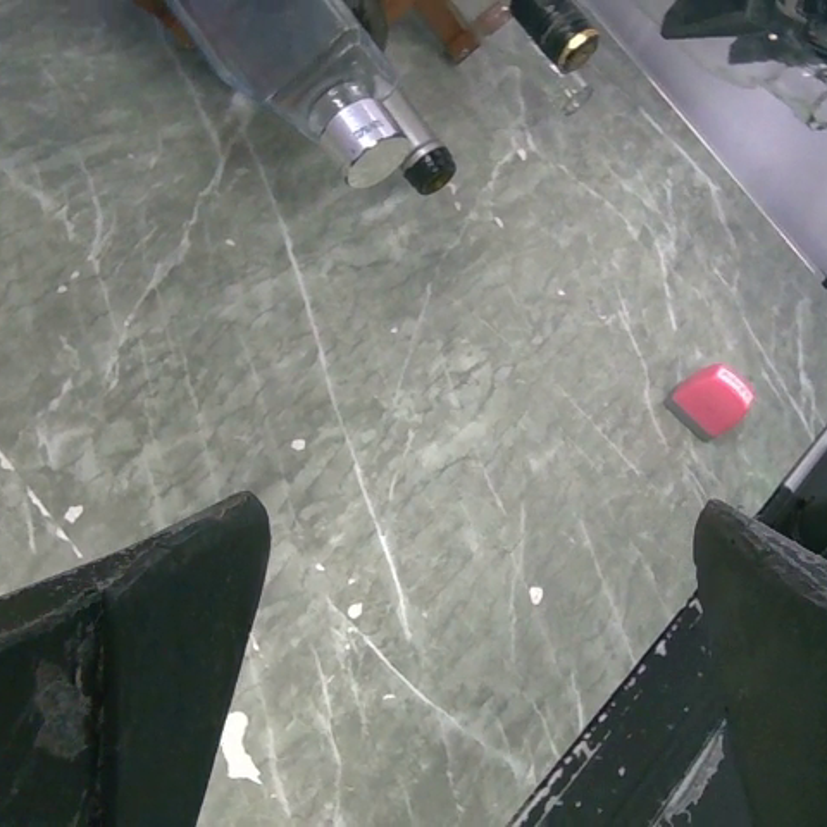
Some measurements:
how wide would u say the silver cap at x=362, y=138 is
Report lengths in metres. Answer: The real-world width of the silver cap at x=362, y=138 is close to 0.029 m.
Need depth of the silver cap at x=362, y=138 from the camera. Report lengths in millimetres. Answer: In camera coordinates, the silver cap at x=362, y=138 has a depth of 311 mm.
